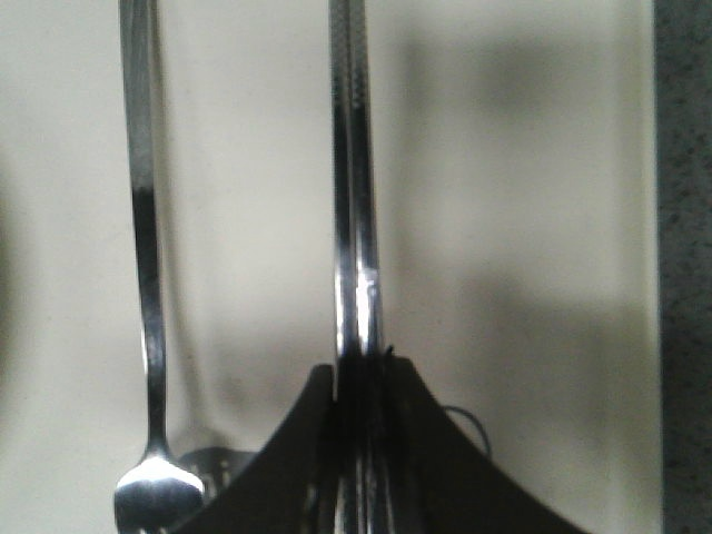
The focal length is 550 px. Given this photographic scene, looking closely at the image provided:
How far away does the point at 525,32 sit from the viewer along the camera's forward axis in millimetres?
153

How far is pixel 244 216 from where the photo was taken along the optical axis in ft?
0.513

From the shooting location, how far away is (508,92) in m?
0.154

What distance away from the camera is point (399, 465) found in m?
0.091

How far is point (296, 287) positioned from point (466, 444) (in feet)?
0.274

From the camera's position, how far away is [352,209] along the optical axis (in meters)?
0.111

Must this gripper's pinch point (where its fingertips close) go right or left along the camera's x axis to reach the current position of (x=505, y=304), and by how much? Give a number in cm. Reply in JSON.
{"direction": "right", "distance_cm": 4.0}

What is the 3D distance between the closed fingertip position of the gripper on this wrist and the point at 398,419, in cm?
2.7

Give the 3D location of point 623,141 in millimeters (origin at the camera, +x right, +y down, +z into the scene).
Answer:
(74, -31, 152)

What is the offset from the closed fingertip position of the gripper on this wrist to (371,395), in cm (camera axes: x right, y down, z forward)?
(0.1, -0.5, -1.0)

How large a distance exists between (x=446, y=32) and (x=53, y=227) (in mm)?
124

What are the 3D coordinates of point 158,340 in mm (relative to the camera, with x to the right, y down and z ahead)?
(-55, 25, 157)

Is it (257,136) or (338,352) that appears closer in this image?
(338,352)

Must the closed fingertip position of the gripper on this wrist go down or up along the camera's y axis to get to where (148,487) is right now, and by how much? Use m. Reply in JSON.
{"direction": "down", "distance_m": 0.028}

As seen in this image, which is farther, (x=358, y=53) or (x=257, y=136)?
(x=257, y=136)

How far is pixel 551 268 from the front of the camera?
0.153 m

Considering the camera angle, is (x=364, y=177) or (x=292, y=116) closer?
(x=364, y=177)

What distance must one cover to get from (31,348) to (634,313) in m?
0.169

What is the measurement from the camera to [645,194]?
0.501 feet

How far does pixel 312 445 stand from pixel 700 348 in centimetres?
12.3

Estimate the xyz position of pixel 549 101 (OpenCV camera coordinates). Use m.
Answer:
(0.054, -0.042, 0.153)

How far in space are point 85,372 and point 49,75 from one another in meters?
0.086

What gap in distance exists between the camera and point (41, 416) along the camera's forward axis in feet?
0.517

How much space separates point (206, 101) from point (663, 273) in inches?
5.38

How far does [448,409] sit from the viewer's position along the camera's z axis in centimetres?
15.3
